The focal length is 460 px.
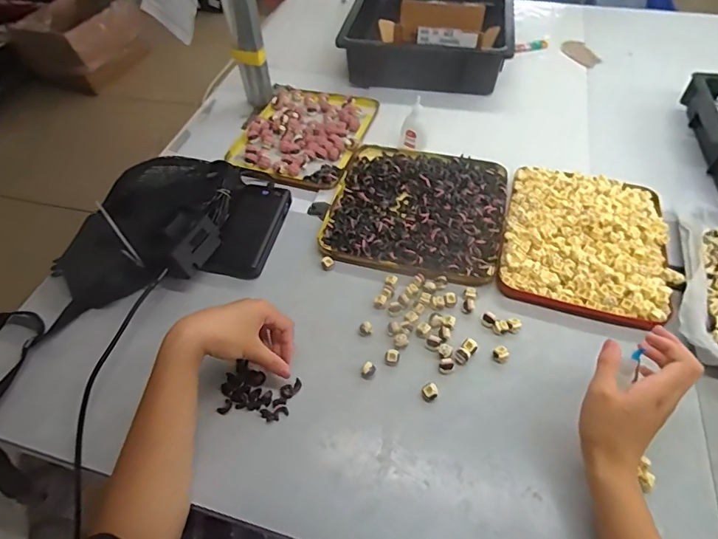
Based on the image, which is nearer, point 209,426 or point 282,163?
point 209,426

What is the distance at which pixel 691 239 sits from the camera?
0.591 metres

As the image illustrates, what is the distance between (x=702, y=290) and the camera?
0.533 metres

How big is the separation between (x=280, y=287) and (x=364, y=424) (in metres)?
0.212

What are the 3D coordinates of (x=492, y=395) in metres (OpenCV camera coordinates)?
(0.143, 0.135, 0.494)

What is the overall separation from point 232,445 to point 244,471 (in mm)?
32

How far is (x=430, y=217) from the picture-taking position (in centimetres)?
63.9

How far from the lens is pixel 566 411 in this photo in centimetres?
46.7

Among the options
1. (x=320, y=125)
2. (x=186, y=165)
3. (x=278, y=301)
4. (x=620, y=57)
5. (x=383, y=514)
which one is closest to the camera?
(x=383, y=514)

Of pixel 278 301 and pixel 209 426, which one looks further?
pixel 278 301

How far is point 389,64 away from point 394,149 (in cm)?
20.7

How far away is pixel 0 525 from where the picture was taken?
22.74 inches

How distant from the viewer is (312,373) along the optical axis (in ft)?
1.699

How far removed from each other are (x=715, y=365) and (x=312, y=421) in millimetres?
424

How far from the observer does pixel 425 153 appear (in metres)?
0.737

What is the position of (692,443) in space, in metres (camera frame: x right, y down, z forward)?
(0.335, 0.175, 0.467)

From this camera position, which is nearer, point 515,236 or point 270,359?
point 270,359

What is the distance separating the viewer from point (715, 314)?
536 mm

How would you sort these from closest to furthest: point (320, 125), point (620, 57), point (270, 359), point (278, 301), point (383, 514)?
point (383, 514) → point (270, 359) → point (278, 301) → point (320, 125) → point (620, 57)

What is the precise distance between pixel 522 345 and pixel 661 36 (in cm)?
84.2

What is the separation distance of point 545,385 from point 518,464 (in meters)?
0.091

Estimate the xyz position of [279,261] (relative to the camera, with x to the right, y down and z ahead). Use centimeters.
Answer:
(-10.9, -1.1, 61.8)

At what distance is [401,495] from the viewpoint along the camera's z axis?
438 mm
